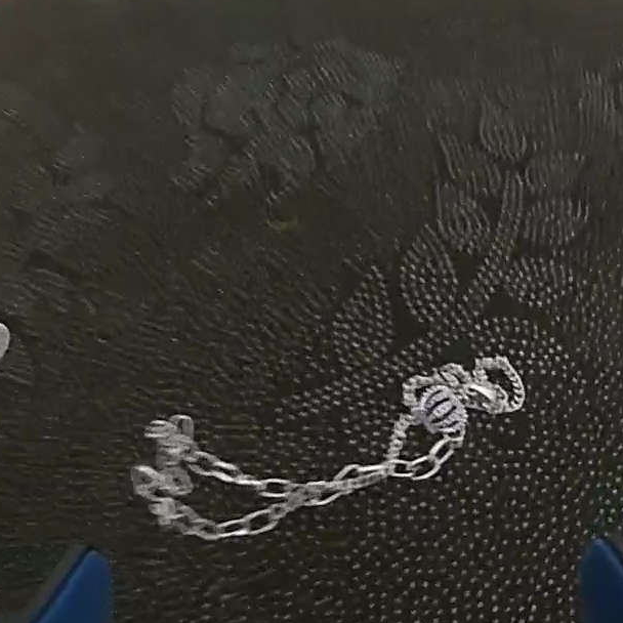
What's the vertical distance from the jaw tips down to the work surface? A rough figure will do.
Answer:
The tips are 2 cm up.
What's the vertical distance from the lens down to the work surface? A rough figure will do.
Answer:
It's 15 cm up.
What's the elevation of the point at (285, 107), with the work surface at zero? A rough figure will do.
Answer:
Its height is 0 cm.
